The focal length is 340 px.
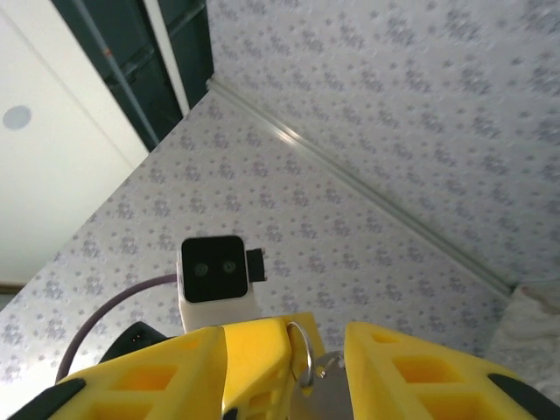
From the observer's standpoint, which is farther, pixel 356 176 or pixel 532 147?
pixel 356 176

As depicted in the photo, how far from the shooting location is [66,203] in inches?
98.29

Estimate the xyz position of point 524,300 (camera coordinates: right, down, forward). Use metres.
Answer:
(0.549, 0.204, 0.763)

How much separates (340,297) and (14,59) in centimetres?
186.6

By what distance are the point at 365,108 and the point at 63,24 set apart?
5.953 feet

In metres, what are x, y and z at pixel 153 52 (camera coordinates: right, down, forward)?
(-1.030, -1.279, 2.739)

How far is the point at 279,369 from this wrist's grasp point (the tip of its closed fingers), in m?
0.044

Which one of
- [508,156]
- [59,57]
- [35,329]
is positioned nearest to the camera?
[508,156]

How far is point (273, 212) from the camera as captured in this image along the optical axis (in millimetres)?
875

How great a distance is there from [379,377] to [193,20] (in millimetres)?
3459

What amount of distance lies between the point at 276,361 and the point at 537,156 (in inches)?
22.80

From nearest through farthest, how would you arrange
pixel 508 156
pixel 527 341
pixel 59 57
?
pixel 508 156 < pixel 527 341 < pixel 59 57

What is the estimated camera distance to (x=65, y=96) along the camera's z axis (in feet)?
6.486

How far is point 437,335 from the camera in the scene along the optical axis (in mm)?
830

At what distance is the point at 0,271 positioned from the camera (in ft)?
7.561

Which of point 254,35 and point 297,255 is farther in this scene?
point 297,255

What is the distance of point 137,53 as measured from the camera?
264.2 cm

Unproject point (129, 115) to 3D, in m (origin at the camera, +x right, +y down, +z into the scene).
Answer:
(-1.261, -0.788, 2.833)

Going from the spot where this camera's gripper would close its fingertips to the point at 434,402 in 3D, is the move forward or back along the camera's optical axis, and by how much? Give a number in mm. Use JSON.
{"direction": "back", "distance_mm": 35}

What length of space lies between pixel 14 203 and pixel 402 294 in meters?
2.326

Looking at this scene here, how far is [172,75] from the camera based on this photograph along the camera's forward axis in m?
2.657

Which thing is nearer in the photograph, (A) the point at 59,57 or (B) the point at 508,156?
(B) the point at 508,156

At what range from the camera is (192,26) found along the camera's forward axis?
117.86 inches

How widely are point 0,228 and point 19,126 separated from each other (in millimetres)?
712

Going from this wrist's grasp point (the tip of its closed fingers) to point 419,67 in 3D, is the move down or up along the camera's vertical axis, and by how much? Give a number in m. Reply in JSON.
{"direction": "up", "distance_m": 0.258}

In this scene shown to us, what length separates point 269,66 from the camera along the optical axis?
756 mm

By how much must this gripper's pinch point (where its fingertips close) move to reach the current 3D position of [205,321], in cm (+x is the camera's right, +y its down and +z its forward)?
(-4.8, 3.3, 11.8)
